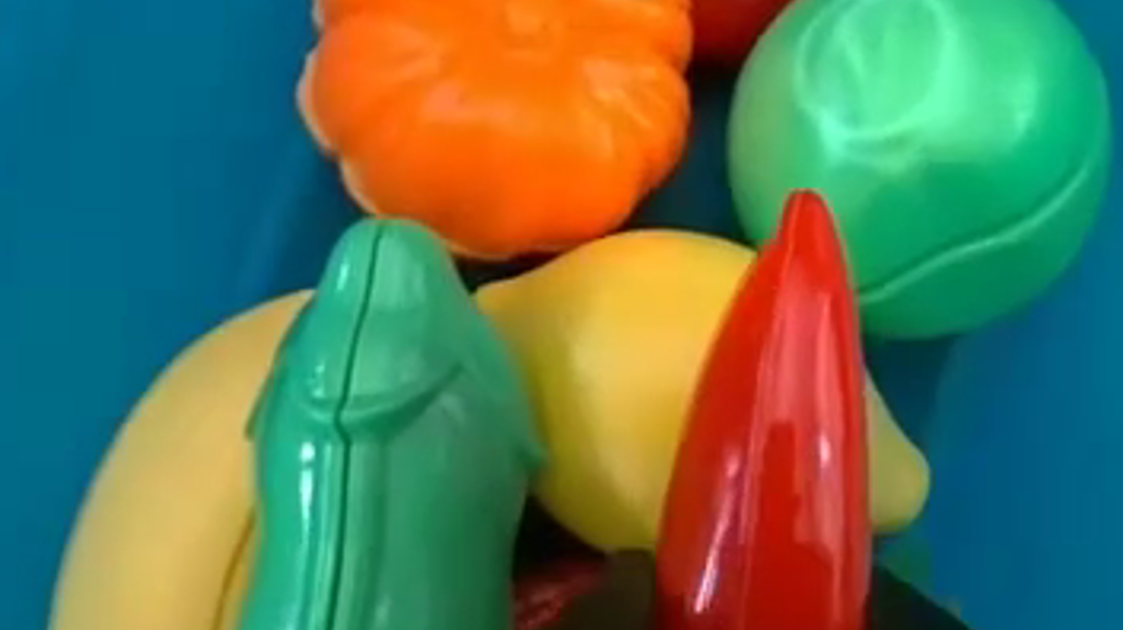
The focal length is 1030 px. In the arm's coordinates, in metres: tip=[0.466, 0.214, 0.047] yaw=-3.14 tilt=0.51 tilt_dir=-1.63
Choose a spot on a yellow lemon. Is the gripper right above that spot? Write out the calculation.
Yellow lemon: at (602, 377)
Going straight down, the gripper lands at: (735, 594)
Offset right in the picture ≈ -0.014 m
Offset up in the picture ≈ 0.025 m
Picture right, in the arm's axes = (cos(yaw), sin(yaw)) = (cos(-3.14), sin(-3.14)) = (-1.000, -0.002)
Picture up, in the arm's axes = (-sin(yaw), cos(yaw)) = (0.002, -1.000)
Move = offset right · picture right + offset up · picture up = -0.014 · (-1.000, -0.002) + 0.025 · (0.002, -1.000) = (0.014, -0.025) m
New position = tip + move = (0.466, 0.214) + (0.014, -0.025) = (0.480, 0.189) m
Distance to move = √(0.014² + (-0.025)²) = 0.029 m
Lined up (within 0.02 m)? 0.029 ≥ 0.02, so no
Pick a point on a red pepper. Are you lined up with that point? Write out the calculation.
Red pepper: at (765, 532)
Going straight down, the gripper lands at: (735, 594)
Offset right in the picture ≈ -0.001 m
Offset up in the picture ≈ 0.005 m
Picture right, in the arm's axes = (cos(yaw), sin(yaw)) = (cos(-3.14), sin(-3.14)) = (-1.000, -0.002)
Picture up, in the arm's axes = (-sin(yaw), cos(yaw)) = (0.002, -1.000)
Move = offset right · picture right + offset up · picture up = -0.001 · (-1.000, -0.002) + 0.005 · (0.002, -1.000) = (0.001, -0.005) m
New position = tip + move = (0.466, 0.214) + (0.001, -0.005) = (0.467, 0.209) m
Distance to move = √(0.001² + (-0.005)²) = 0.005 m
Lined up (within 0.02 m)? 0.005 < 0.02, so yes
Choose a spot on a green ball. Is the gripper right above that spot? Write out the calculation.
Green ball: at (917, 135)
Going straight down, the gripper lands at: (735, 594)
Offset right in the picture ≈ 0.022 m
Offset up in the picture ≈ 0.052 m
Picture right, in the arm's axes = (cos(yaw), sin(yaw)) = (cos(-3.14), sin(-3.14)) = (-1.000, -0.002)
Picture up, in the arm's axes = (-sin(yaw), cos(yaw)) = (0.002, -1.000)
Move = offset right · picture right + offset up · picture up = 0.022 · (-1.000, -0.002) + 0.052 · (0.002, -1.000) = (-0.022, -0.052) m
New position = tip + move = (0.466, 0.214) + (-0.022, -0.052) = (0.444, 0.162) m
Distance to move = √((-0.022)² + (-0.052)²) = 0.056 m
Lined up (within 0.02 m)? 0.056 ≥ 0.02, so no
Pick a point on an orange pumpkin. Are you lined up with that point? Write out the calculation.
Orange pumpkin: at (504, 49)
Going straight down, the gripper lands at: (735, 594)
Offset right in the picture ≈ -0.026 m
Offset up in the picture ≈ 0.065 m
Picture right, in the arm's axes = (cos(yaw), sin(yaw)) = (cos(-3.14), sin(-3.14)) = (-1.000, -0.002)
Picture up, in the arm's axes = (-sin(yaw), cos(yaw)) = (0.002, -1.000)
Move = offset right · picture right + offset up · picture up = -0.026 · (-1.000, -0.002) + 0.065 · (0.002, -1.000) = (0.026, -0.065) m
New position = tip + move = (0.466, 0.214) + (0.026, -0.065) = (0.492, 0.149) m
Distance to move = √(0.026² + (-0.065)²) = 0.070 m
Lined up (within 0.02 m)? 0.070 ≥ 0.02, so no
